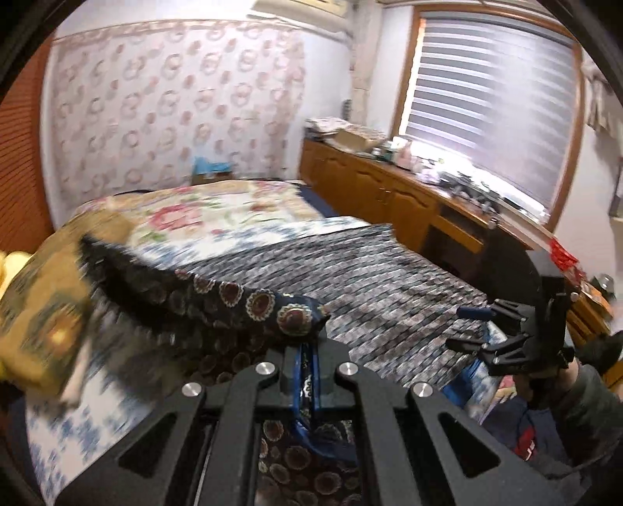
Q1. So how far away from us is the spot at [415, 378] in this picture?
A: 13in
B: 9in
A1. B

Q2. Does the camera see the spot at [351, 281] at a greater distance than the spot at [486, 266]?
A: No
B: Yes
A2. A

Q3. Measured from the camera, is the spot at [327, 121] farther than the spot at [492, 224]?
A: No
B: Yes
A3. B

